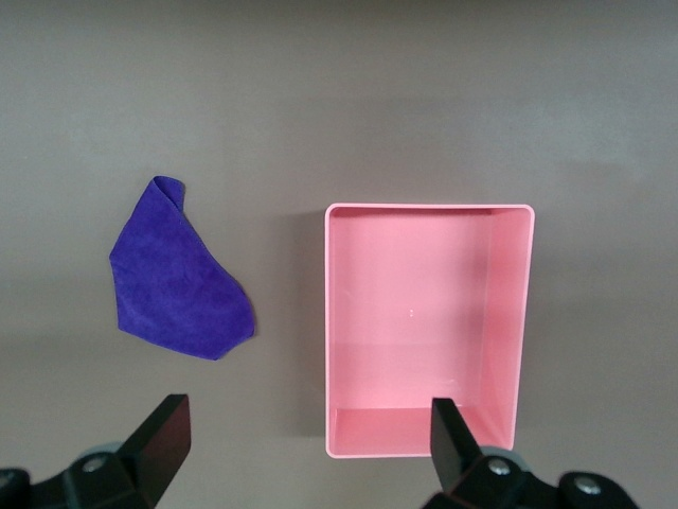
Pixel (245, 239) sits 22.2 inches from the camera.
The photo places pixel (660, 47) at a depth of 21.1 inches.
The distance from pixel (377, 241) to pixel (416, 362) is 7.4 inches.
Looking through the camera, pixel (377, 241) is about 22.3 inches away.
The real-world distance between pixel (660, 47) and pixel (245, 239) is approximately 23.9 inches.
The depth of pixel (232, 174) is 21.6 inches.
